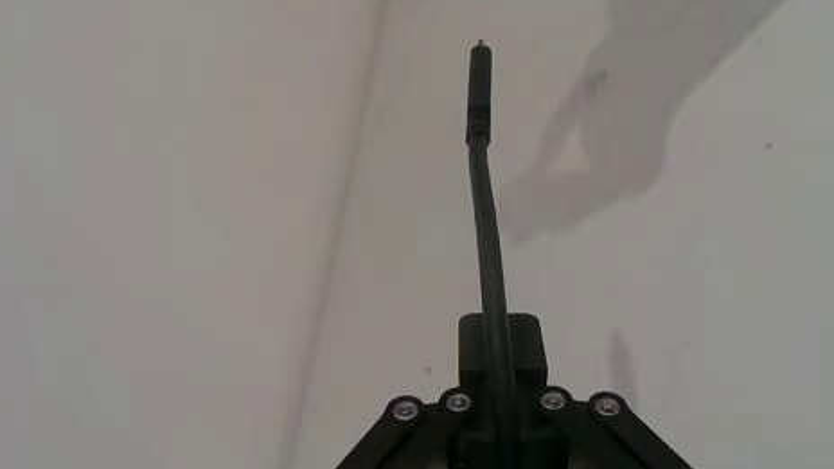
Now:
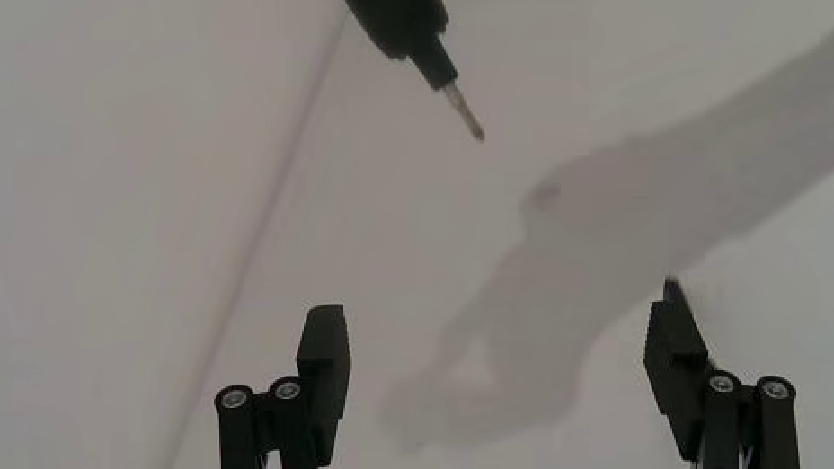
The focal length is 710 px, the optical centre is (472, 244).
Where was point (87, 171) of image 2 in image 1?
[154, 142]
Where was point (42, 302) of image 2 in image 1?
[131, 270]
